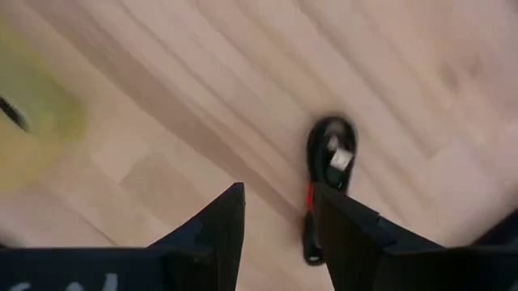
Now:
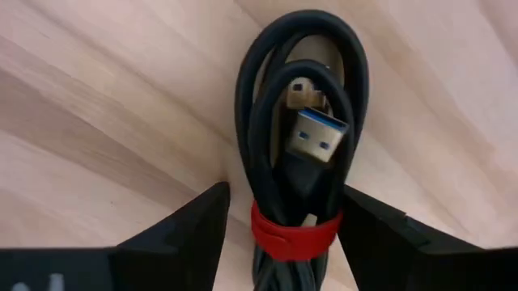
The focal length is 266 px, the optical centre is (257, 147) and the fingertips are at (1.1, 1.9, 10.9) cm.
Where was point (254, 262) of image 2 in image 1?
[304, 230]
